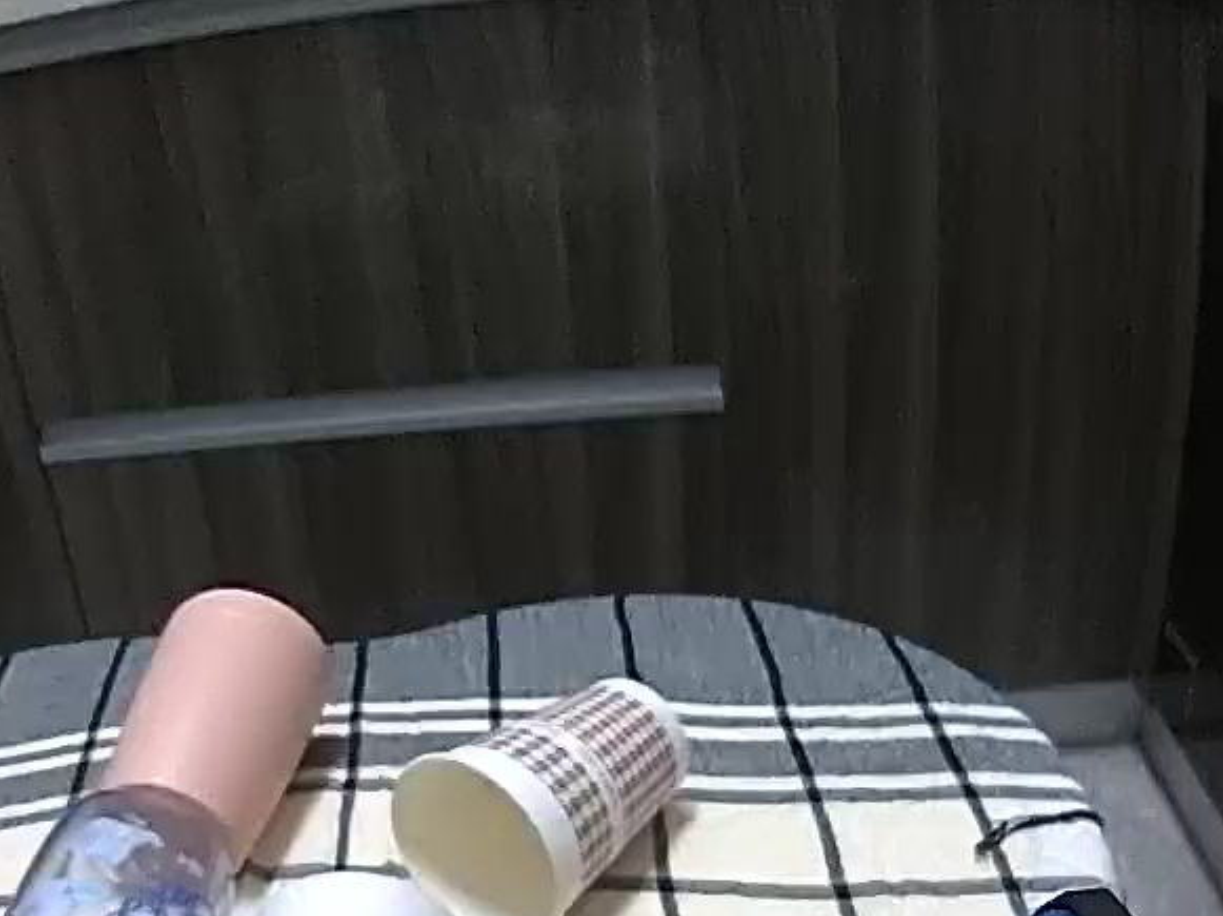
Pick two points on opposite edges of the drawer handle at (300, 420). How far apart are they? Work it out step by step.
Real span: about 58.6 cm
Edge pixels: (41, 442), (721, 386)
Span in the image = sqrt((721 - 41)^2 + (442 - 386)^2) = 682 px
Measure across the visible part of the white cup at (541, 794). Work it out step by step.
Real span: about 6.1 cm
Edge pixels: (478, 739), (614, 858)
Span in the image = sqrt((614 - 478)^2 + (858 - 739)^2) = 181 px
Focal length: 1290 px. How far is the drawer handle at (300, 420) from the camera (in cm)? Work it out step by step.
Depth = focal length * real span / span in the image = 1290 * 58.6 / 682 = 110.8 cm
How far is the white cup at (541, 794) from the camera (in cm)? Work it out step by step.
Depth = focal length * real span / span in the image = 1290 * 6.1 / 181 = 43.5 cm
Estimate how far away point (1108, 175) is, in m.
0.92
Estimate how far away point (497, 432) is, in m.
1.06
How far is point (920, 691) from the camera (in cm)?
52.2
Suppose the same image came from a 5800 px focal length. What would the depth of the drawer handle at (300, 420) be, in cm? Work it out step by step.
Depth = focal length * real span / span in the image = 5800 * 58.6 / 682 = 498.4 cm
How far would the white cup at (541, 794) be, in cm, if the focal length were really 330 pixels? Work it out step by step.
Depth = focal length * real span / span in the image = 330 * 6.1 / 181 = 11.1 cm
